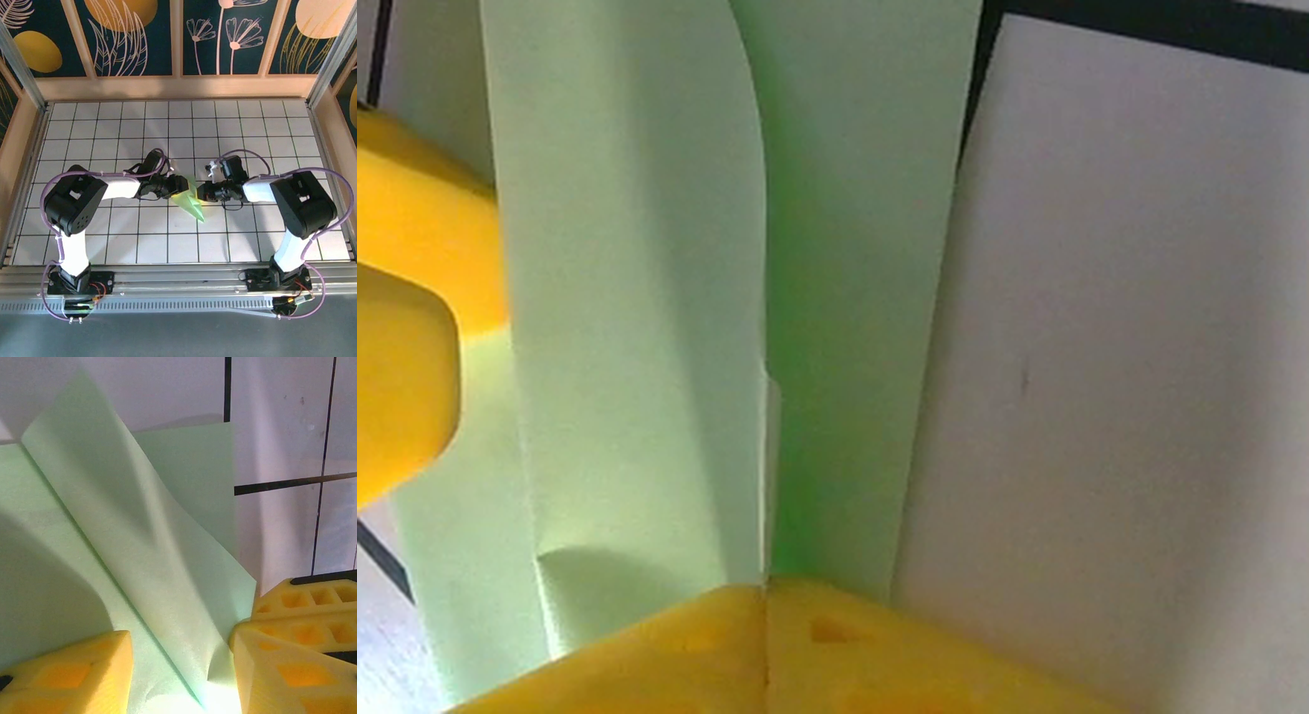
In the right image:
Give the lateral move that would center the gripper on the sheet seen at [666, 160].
From here, 0.4 inches to the left.
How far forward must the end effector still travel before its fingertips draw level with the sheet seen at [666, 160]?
About 1.0 inches along the axis.
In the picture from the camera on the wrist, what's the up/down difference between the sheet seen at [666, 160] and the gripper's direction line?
Nudge it 1.5 inches up.
